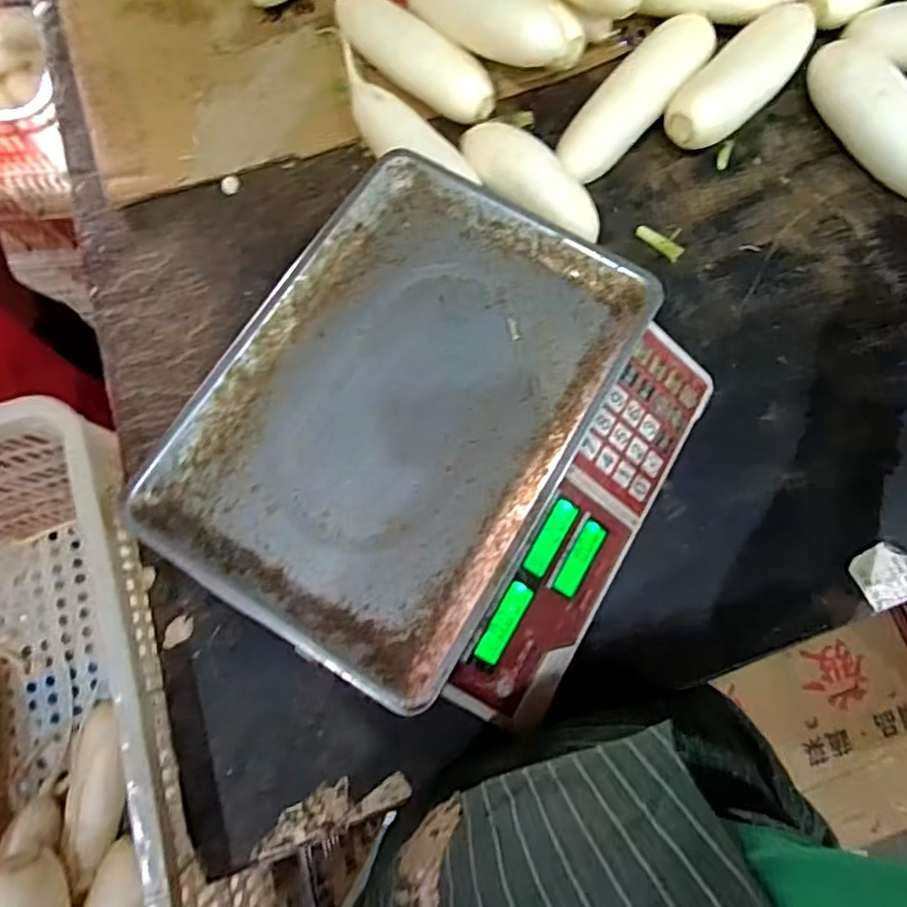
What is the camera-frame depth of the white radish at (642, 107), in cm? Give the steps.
Edge pixels: (708, 19), (566, 170)
True span across the line of sight ≈ 19.8 cm
Span in pixels = √((708 − 566)² + (170 − 19)²) = 207 px
Focal length ≈ 630 px
Depth = focal length × true span ÷ span in pixels = 630 × 19.8 ÷ 207 = 60.3 cm
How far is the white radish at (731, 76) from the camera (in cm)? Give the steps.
Edge pixels: (672, 143), (812, 10)
True span across the line of sight ≈ 18.3 cm
Span in pixels = √((812 − 672)² + (143 − 10)²) = 193 px
Depth = focal length × true span ÷ span in pixels = 630 × 18.3 ÷ 193 = 59.7 cm
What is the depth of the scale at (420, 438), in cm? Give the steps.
Edge pixels: (575, 239), (301, 656)
True span across the line of sight ≈ 38.0 cm
Span in pixels = √((575 − 301)² + (656 − 239)²) = 499 px
Depth = focal length × true span ÷ span in pixels = 630 × 38.0 ÷ 499 = 48.0 cm
